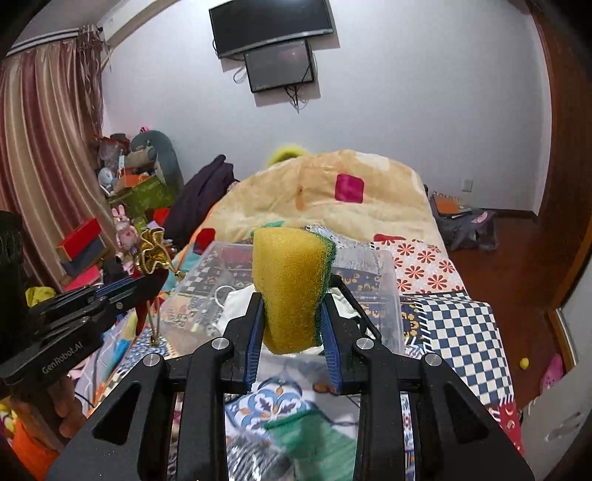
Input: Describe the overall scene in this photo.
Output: A black robotic gripper is in the foreground of a cluttered bedroom, with a clear plastic container just beyond it. Behind that is a bed covered with patterned fabrics and a pale yellow blanket. Striped curtains hang on the left, and a dark screen is mounted on the white wall.
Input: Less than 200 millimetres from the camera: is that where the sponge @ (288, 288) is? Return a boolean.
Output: true
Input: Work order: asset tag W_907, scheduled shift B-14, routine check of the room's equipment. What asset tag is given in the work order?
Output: W_907
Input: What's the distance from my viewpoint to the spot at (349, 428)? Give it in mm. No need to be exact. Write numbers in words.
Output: one hundred sixty-five millimetres
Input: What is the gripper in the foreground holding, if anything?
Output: A yellow and green sponge
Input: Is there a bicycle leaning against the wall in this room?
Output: No, there is no bicycle against the wall.
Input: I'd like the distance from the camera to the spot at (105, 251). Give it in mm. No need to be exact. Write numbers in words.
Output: nine hundred forty-one millimetres
